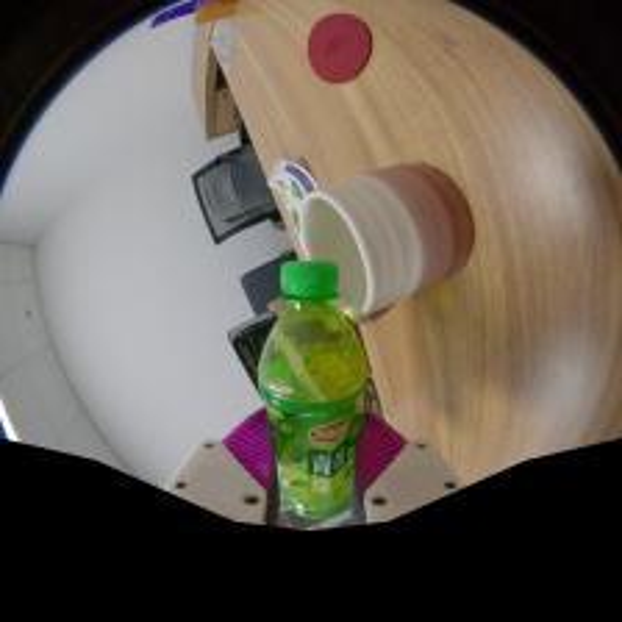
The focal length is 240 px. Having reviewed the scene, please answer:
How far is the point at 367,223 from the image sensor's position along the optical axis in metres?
0.096

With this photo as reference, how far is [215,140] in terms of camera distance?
1206 mm

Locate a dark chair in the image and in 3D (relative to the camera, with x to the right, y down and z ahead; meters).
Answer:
(237, 192), at (-0.319, -0.495, 0.912)

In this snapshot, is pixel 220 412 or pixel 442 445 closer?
pixel 442 445

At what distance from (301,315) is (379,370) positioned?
11.04 inches

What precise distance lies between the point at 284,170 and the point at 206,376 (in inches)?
58.99

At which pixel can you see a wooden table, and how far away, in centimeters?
[417,126], 10.7 centimeters

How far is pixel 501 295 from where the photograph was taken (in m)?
0.115

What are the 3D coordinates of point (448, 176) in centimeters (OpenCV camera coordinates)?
(8.2, -8.0, 11.2)

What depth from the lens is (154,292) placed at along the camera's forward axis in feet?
4.192

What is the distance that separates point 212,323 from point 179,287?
313mm

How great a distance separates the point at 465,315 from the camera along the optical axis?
15.2cm

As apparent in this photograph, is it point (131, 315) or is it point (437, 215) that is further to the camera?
point (131, 315)

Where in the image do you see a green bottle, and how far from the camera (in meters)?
[315, 390], 0.093 meters

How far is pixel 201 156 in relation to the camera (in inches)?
47.61

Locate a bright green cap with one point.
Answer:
[306,279]

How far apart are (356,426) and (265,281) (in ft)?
3.904

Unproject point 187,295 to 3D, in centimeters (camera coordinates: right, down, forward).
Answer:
(-77.1, -8.6, 135.6)

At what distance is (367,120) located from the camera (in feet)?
0.460

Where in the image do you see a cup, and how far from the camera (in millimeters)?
(376, 231), 96 millimeters

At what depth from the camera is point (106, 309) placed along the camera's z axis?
45.72 inches

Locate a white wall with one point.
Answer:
[112, 223]

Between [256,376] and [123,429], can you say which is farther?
[123,429]
